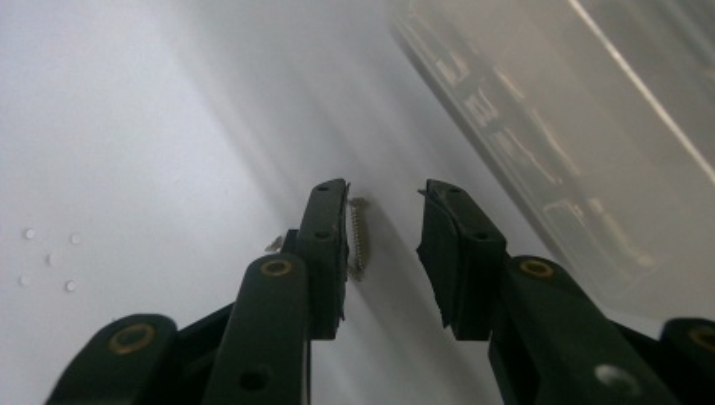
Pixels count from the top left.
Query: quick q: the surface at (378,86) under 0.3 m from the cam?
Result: Yes
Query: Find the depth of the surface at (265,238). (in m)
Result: 0.121 m.
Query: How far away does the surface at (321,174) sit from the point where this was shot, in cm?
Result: Roughly 12.6 cm from the viewpoint.
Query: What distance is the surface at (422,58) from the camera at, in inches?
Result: Estimated at 5.3 in.
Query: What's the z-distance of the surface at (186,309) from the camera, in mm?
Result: Its depth is about 116 mm.
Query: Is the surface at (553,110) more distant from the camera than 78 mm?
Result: Yes
